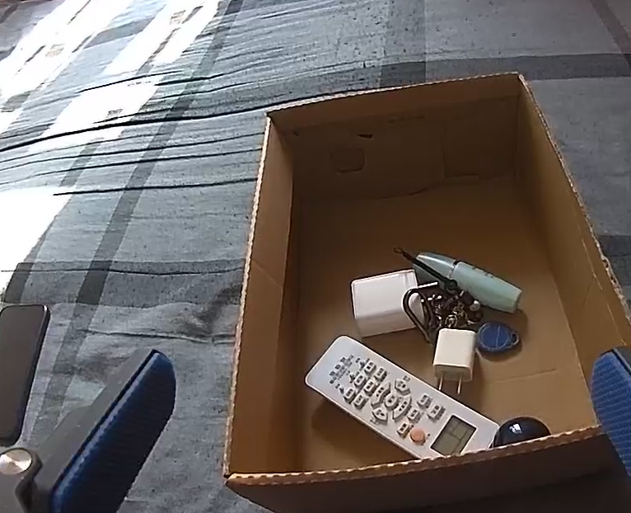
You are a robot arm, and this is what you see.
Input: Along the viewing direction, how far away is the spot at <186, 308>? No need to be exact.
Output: 44 cm.
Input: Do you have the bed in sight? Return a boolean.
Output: True
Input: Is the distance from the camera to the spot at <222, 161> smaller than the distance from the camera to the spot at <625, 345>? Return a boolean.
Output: False
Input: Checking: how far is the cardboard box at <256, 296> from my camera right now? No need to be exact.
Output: 31 cm.
